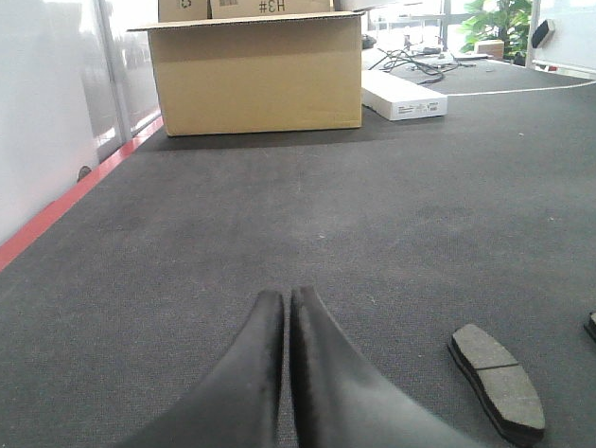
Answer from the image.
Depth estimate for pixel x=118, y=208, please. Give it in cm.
Maybe 69.3cm.

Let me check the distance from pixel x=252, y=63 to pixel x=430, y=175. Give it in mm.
Close to 499mm.

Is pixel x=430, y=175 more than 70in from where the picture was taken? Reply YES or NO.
NO

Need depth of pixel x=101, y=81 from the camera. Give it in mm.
About 1040mm from the camera.

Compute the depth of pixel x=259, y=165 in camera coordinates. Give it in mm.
I'd estimate 853mm.

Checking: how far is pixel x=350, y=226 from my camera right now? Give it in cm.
58.8cm, roughly.

